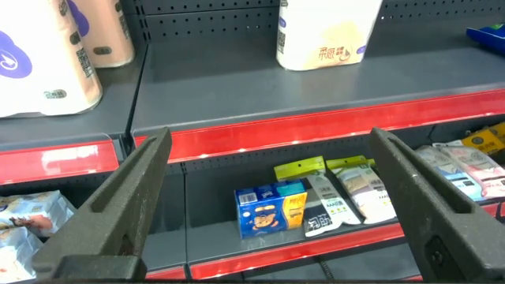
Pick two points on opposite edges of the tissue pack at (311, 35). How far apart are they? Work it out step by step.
Real size ≈ 15.7 cm
Endpoints: (277, 35), (370, 35)
Apparent size = 370 - 277 = 93 px
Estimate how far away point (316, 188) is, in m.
0.722
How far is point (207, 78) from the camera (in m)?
0.425
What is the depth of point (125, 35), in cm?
45.6
